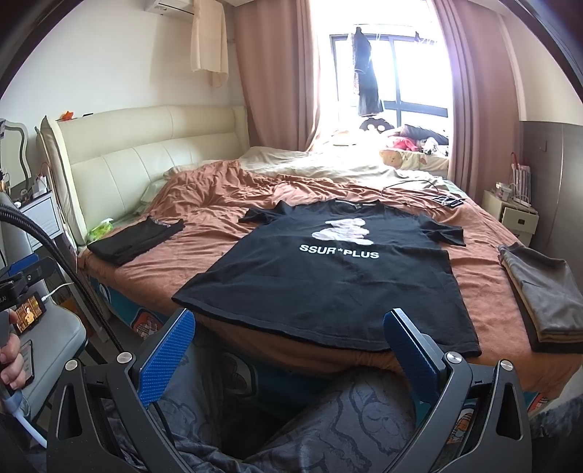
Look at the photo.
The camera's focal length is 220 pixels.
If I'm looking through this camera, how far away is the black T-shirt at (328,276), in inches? 17.2 in or so.
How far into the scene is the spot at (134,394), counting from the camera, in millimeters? Somewhere near 51 mm.
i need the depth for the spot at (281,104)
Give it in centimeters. Somewhere near 156.6 cm.
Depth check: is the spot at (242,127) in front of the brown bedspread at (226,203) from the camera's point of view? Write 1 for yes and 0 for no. 0
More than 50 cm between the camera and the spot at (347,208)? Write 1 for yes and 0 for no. 1
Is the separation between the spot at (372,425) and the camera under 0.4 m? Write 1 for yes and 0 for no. 1
